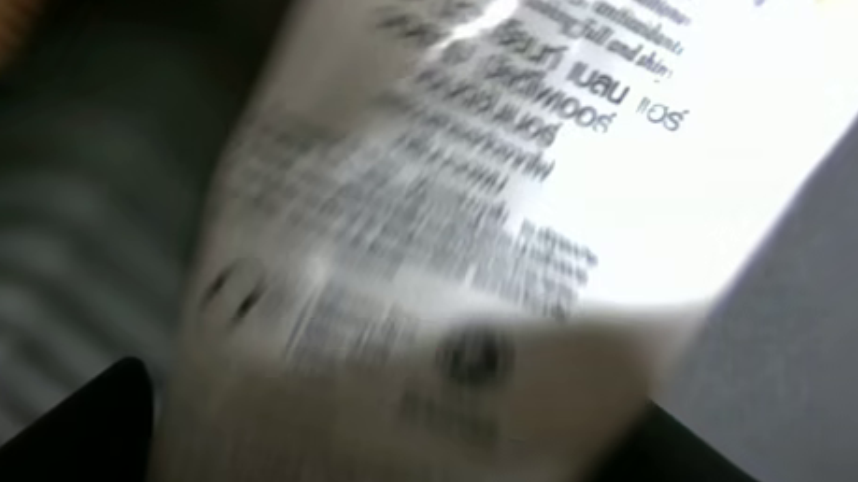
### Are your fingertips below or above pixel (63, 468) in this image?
above

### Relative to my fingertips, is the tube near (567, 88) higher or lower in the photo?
higher

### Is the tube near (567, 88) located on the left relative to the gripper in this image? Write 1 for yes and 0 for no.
0

